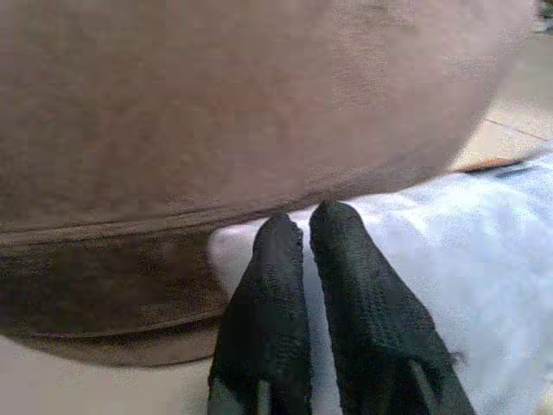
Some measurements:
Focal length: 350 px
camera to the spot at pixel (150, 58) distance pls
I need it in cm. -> 17.3 centimeters
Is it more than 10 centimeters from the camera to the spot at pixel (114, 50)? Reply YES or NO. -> YES
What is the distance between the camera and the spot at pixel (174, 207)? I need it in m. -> 0.165 meters
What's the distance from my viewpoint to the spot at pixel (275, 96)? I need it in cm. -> 17.8 centimeters
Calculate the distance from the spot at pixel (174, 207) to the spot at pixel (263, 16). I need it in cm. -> 11.4 centimeters
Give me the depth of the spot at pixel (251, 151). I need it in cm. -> 17.3 centimeters
